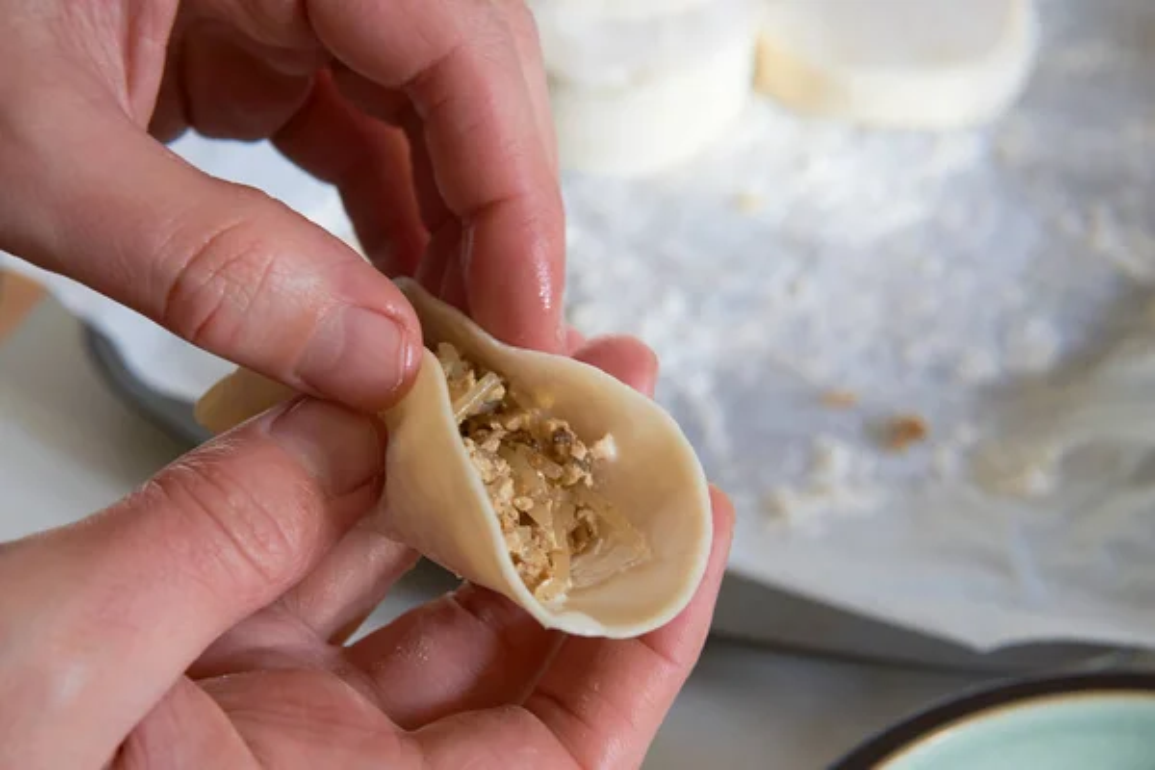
Ranking the spot at pixel (x=474, y=628) and the dumpling wrapper at (x=462, y=499) by depth, the farther comes out as the spot at pixel (x=474, y=628).
Of the two, the spot at pixel (x=428, y=645) and the spot at pixel (x=468, y=497), the farther is the spot at pixel (x=428, y=645).
The range from the camera to the spot at pixel (x=511, y=428) is 25.4 cm.
